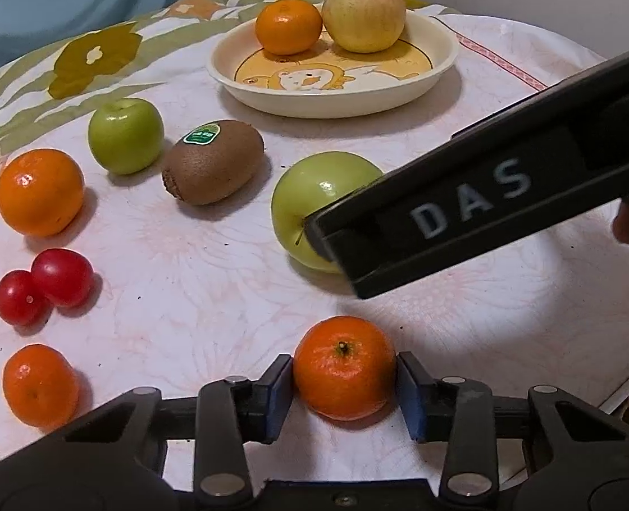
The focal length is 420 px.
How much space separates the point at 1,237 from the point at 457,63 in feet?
1.305

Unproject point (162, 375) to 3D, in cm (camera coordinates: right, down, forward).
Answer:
(-6.8, 5.2, 17.1)

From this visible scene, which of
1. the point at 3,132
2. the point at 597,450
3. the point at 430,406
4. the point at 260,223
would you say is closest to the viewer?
the point at 597,450

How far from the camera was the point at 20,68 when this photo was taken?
844 millimetres

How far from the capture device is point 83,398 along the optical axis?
0.166 meters

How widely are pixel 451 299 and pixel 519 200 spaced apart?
0.407ft

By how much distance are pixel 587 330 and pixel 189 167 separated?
0.212 meters

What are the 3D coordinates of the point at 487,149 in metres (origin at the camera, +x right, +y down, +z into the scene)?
(0.028, -0.018, 0.064)

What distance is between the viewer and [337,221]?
0.256 feet

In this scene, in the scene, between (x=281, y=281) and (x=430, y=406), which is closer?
(x=430, y=406)

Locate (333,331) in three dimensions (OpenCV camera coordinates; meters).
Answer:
(0.006, 0.026, 0.139)

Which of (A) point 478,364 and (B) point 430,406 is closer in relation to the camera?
(B) point 430,406

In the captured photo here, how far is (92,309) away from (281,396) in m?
0.132

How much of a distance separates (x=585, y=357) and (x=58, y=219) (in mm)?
292

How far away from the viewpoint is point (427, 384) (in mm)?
108

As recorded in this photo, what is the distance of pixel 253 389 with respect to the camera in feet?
0.374

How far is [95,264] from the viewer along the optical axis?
218 mm

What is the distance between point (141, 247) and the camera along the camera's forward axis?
0.728 ft

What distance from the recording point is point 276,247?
21.2 centimetres

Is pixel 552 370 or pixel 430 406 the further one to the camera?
pixel 552 370

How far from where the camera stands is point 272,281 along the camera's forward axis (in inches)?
7.81

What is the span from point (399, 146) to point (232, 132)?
0.342ft

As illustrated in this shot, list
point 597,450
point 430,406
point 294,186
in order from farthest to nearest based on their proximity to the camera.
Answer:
1. point 294,186
2. point 430,406
3. point 597,450
